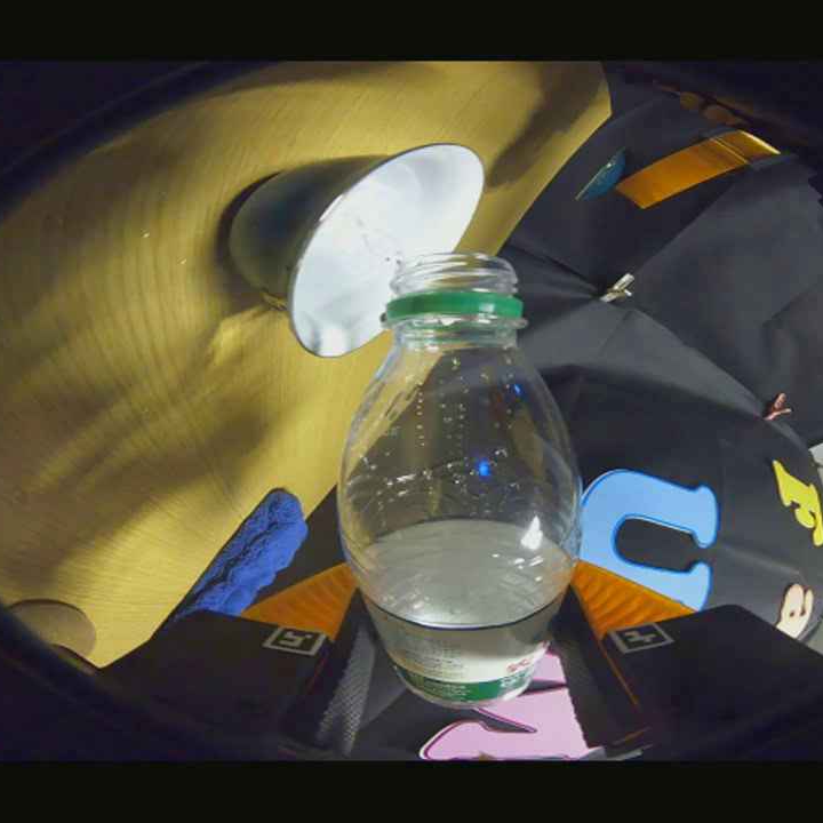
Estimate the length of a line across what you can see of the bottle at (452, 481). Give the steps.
Physical size ≈ 6.1 cm
Edges: (340, 481), (578, 481)
Apparent size = 578 - 340 = 238 px
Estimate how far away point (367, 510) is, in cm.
8.4
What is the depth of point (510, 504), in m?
0.080
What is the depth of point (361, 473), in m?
0.086
